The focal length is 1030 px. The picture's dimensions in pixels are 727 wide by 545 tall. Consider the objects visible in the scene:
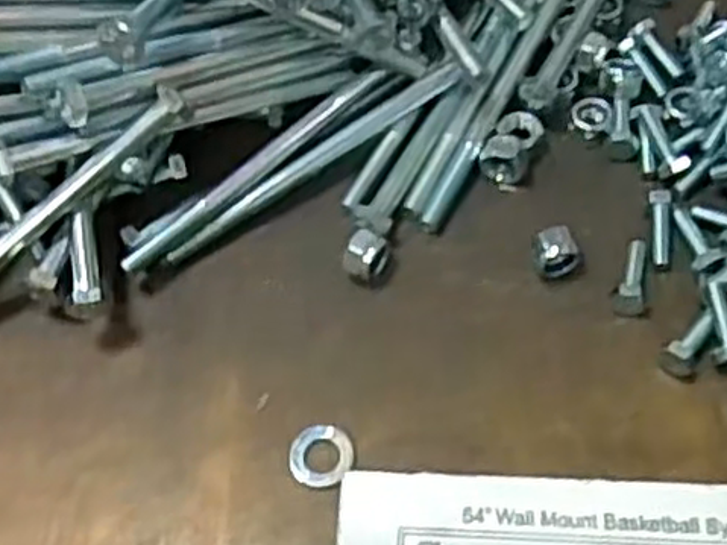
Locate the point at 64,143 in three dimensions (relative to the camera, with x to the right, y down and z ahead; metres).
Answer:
(-0.115, -0.050, 0.396)

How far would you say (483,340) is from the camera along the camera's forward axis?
393 millimetres

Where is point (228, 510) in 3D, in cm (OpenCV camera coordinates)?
(-4.7, 8.4, 36.3)

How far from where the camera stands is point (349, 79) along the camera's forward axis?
17.56 inches

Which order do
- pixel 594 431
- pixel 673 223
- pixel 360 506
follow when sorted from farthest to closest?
pixel 673 223 → pixel 594 431 → pixel 360 506

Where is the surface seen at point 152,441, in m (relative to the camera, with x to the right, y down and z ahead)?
(-0.078, 0.062, 0.380)

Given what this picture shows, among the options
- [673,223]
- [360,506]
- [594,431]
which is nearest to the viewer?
[360,506]

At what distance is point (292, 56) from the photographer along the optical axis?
43.5 centimetres

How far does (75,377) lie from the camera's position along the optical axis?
1.301 feet

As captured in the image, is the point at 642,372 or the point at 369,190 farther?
the point at 369,190

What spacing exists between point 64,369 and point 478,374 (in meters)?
0.159

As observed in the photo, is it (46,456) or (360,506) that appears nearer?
(360,506)

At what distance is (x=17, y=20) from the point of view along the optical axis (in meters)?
0.393

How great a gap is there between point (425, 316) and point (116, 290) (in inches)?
4.87

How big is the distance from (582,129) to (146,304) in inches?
7.59

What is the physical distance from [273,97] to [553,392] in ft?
0.554

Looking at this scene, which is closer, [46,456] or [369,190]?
[46,456]

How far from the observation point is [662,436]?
36.2 centimetres

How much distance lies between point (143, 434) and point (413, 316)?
11.1cm

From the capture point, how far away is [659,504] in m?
0.321

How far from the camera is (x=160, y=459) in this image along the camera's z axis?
376 mm

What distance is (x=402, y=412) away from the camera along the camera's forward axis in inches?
14.92

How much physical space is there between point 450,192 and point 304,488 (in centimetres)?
13.4
